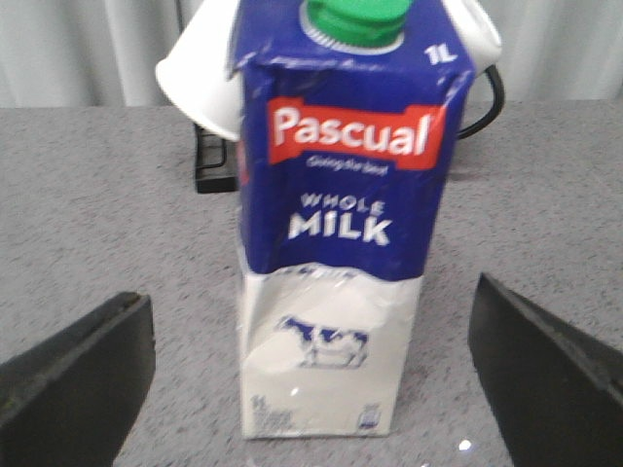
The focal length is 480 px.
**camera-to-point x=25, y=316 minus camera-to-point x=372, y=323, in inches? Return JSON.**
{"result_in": 4.5}

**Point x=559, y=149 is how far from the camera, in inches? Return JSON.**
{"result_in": 19.3}

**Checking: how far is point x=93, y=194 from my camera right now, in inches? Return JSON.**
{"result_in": 16.3}

